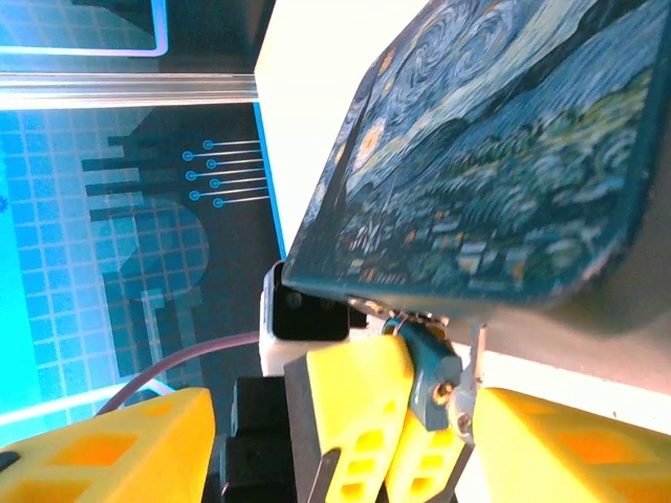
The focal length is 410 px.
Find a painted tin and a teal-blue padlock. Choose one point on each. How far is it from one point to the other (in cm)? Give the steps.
Painted tin: at (503, 157), depth ≈ 7.7 cm
Teal-blue padlock: at (430, 379), depth ≈ 11.5 cm
Gap across the image ≈ 5.3 cm
Depth gap = 11.5 − 7.7 = 3.8 cm
Distance = √(gap across the image² + depth gap²) = √(5.3² + 3.8²) = 6.5 cm
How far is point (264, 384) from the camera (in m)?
0.182
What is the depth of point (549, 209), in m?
0.061
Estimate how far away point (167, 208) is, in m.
0.721
